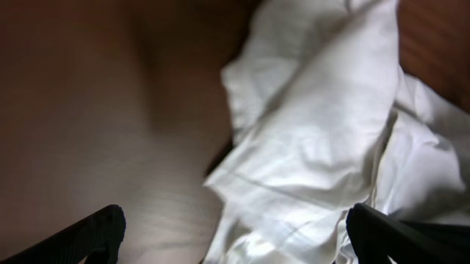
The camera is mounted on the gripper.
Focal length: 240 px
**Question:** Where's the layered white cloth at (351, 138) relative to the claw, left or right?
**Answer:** right

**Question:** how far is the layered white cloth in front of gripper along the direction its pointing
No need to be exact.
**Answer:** 0.11 m

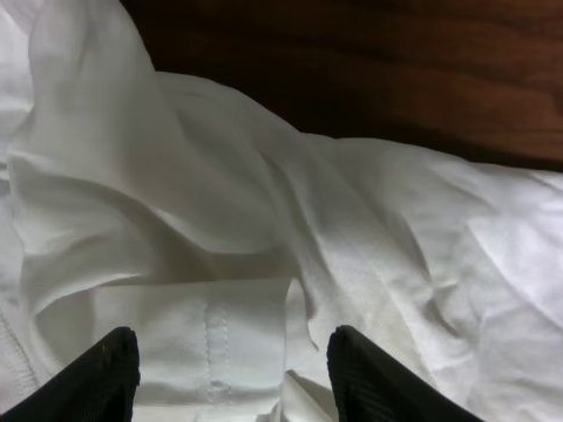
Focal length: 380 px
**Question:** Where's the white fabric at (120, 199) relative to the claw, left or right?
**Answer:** left

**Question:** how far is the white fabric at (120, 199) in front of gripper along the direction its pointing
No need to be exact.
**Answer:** 0.03 m

